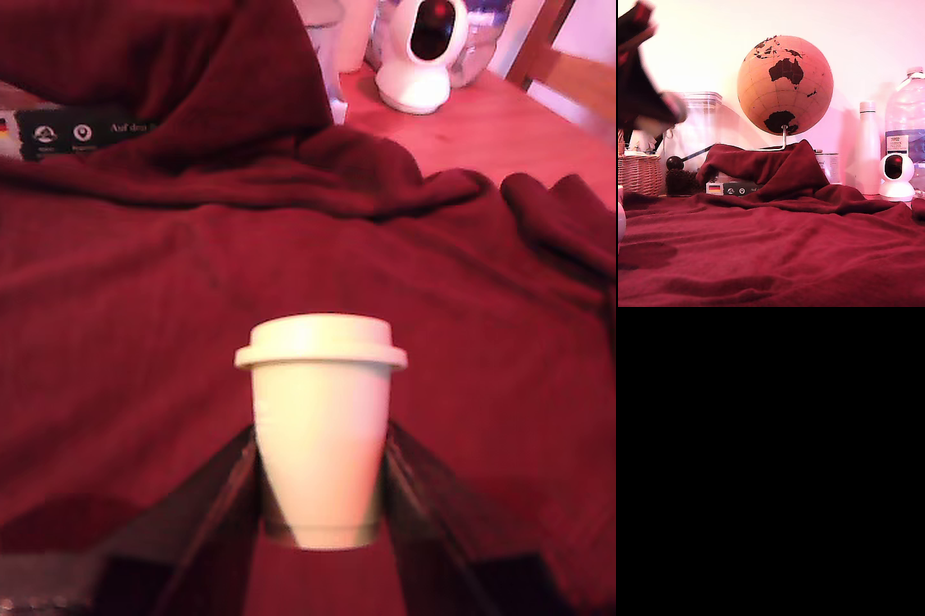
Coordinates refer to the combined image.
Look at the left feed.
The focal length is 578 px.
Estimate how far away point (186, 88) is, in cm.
42.3
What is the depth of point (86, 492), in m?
0.266
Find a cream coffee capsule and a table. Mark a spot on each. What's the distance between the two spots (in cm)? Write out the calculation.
Cream coffee capsule: pixel (321, 432), depth ≈ 10.5 cm
Table: pixel (112, 321), depth ≈ 34.2 cm
Offset in the image plane ≈ 11.4 cm
Depth offset = 34.2 - 10.5 = 23.7 cm
Total distance = √(offset in the image plane² + depth offset²) = √(11.4² + 23.7²) = 26.3 cm
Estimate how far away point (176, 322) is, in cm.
34.9
